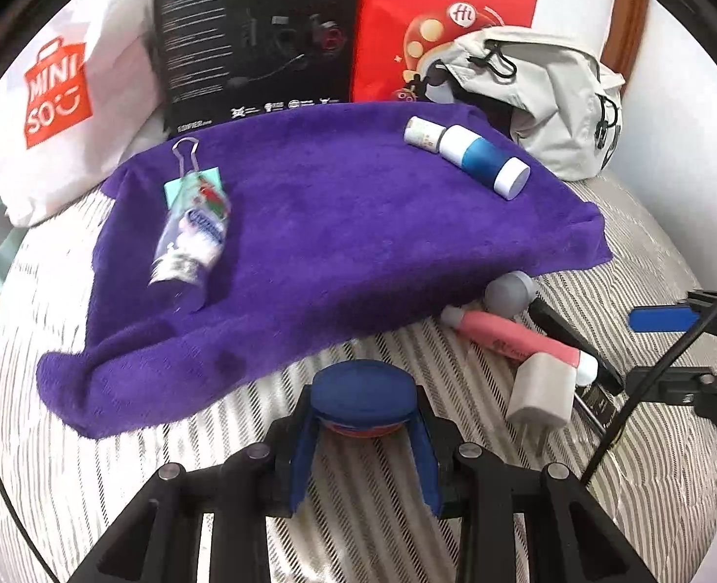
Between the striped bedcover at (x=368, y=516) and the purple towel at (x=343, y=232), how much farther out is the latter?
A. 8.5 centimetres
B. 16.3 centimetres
A. 8.5 centimetres
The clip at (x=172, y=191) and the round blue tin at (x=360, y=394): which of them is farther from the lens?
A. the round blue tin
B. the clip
B. the clip
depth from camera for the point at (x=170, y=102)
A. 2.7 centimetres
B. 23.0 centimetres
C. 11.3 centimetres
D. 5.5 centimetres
B. 23.0 centimetres
